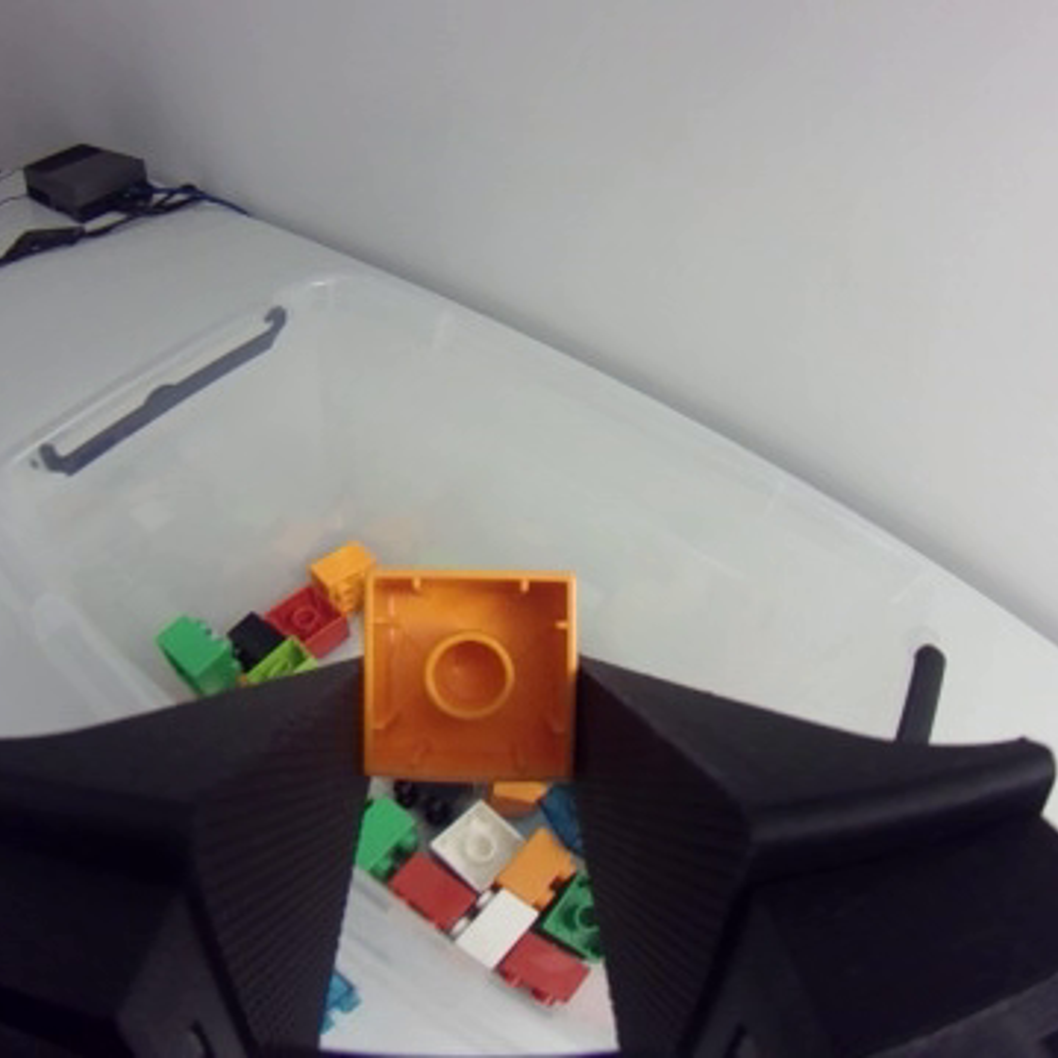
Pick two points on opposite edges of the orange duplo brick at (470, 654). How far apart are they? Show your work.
Real span ≈ 3.1 cm
Endpoints: (470, 571), (470, 780)
Span in pixels = 780 − 571 = 209 px
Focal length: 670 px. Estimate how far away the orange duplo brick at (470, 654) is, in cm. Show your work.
Distance from the camera = focal length × real span ÷ span in pixels = 670 × 3.1 ÷ 209 = 9.9 cm
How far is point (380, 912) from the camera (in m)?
0.111
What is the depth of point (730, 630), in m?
0.242
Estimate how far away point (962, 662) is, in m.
0.367
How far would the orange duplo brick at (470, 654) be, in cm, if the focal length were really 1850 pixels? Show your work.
Distance from the camera = focal length × real span ÷ span in pixels = 1850 × 3.1 ÷ 209 = 27.4 cm
